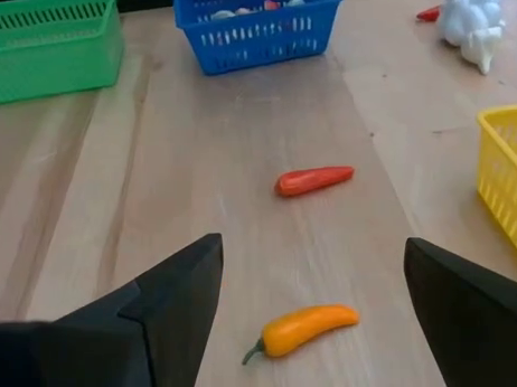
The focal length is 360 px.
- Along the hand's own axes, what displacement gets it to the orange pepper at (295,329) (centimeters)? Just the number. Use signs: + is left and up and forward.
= (+0.4, -7.2, +4.7)
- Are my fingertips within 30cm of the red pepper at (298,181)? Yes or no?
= Yes.
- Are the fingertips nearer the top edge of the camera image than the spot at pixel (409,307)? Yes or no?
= Yes.
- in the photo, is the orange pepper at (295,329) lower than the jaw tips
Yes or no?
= Yes.
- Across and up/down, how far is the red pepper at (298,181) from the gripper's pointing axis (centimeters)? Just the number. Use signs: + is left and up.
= (+0.1, -2.6)
